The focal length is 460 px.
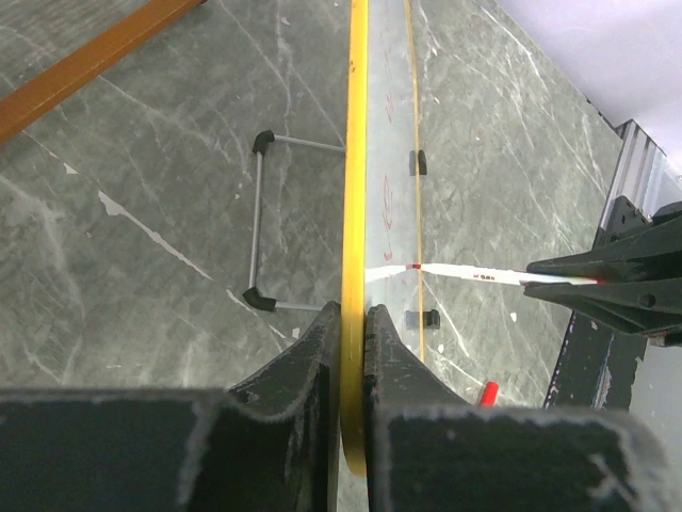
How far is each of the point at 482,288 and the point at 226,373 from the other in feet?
0.89

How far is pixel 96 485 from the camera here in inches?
1.28

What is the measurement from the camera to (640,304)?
25.4 cm

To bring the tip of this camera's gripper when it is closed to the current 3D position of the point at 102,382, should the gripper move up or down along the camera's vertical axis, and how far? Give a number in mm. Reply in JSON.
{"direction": "down", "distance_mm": 63}

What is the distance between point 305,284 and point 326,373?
0.987ft

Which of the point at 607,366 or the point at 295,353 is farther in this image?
the point at 607,366

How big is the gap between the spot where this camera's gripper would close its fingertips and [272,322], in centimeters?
22.7

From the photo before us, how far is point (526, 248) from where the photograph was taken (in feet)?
1.71

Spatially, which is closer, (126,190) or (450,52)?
(126,190)

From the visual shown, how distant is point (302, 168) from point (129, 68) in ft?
0.52

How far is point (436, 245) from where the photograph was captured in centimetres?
46.4

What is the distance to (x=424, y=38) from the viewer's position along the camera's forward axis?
0.56m

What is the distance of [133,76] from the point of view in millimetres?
381

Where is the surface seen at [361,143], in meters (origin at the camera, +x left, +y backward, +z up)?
(-0.007, -0.138, 0.034)

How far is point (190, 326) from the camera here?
339 millimetres

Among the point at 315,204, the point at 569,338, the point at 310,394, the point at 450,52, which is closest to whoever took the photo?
the point at 310,394

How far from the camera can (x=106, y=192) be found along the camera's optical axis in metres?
0.34

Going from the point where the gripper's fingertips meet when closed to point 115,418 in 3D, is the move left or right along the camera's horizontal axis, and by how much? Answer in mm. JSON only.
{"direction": "left", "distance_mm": 23}

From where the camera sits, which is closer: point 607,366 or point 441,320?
point 441,320

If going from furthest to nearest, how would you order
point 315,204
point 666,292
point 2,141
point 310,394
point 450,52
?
1. point 450,52
2. point 315,204
3. point 2,141
4. point 666,292
5. point 310,394

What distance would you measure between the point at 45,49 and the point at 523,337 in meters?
0.49

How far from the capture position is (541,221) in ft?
1.80

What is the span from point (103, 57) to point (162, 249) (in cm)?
15.6

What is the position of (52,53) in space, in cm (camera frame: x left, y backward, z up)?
(21.4, -35.8, 15.0)

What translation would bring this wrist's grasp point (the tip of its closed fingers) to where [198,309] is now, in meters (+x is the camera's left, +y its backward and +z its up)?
(0.109, -0.196, -0.021)

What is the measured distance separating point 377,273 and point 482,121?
18.47 inches

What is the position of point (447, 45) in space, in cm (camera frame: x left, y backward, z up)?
(-13.6, -57.7, 26.9)
